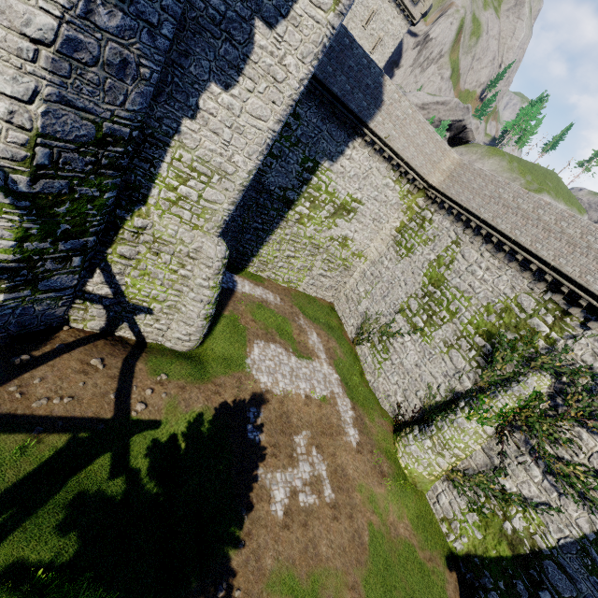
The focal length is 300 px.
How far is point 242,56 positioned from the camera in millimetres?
9625

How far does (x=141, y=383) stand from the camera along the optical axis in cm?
1229

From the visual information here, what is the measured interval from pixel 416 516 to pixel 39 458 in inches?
703

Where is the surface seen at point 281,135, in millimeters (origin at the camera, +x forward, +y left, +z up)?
(19109, 1105, 10421)

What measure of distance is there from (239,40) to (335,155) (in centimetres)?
1246

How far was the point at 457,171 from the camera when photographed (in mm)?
22281

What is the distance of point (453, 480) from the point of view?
16984 millimetres

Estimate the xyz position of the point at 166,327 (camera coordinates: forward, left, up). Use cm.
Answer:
(1445, 639, -138)

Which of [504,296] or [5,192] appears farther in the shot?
[504,296]

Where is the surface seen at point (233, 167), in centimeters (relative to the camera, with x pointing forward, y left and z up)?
(1176, 259, 516)

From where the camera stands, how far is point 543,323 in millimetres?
15867

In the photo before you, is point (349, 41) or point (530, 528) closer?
point (530, 528)

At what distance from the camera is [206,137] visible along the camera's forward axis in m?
10.9

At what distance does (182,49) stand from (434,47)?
273ft

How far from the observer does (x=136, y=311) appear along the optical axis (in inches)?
535

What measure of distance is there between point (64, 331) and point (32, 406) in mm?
3681

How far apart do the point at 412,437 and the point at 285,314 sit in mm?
11561

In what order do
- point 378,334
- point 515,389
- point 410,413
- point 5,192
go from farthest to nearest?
1. point 378,334
2. point 410,413
3. point 515,389
4. point 5,192

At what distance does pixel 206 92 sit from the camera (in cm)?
1000

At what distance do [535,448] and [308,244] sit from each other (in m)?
18.9

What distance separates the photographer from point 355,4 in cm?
4259

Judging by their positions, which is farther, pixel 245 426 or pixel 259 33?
pixel 245 426

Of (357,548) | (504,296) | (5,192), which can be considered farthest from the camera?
(504,296)
